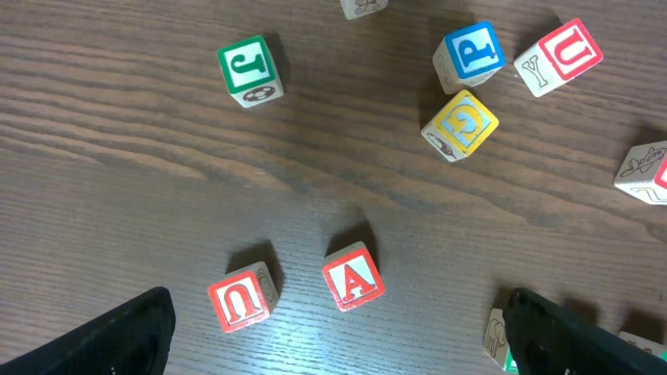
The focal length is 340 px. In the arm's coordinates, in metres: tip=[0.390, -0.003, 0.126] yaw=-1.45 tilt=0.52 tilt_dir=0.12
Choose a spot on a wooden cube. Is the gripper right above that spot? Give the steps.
Wooden cube: pixel (350, 280)
Spot straight below the gripper: (334, 255)
Error right in the picture ≈ 0.010 m
Error up in the picture ≈ -0.014 m
Picture right, in the arm's axes = (cos(yaw), sin(yaw)) = (cos(-1.45), sin(-1.45)) = (0.121, -0.993)
Picture up, in the arm's axes = (-sin(yaw), cos(yaw)) = (0.993, 0.121)
Move = error right · picture right + error up · picture up = 0.010 · (0.121, -0.993) + (-0.014) · (0.993, 0.121) = (-0.013, -0.012) m
New position = tip + move = (0.390, -0.003) + (-0.013, -0.012) = (0.377, -0.015) m
Distance to move = √((-0.013)² + (-0.012)²) = 0.018 m
Lined up (within 0.02 m)? 0.018 < 0.02, so yes
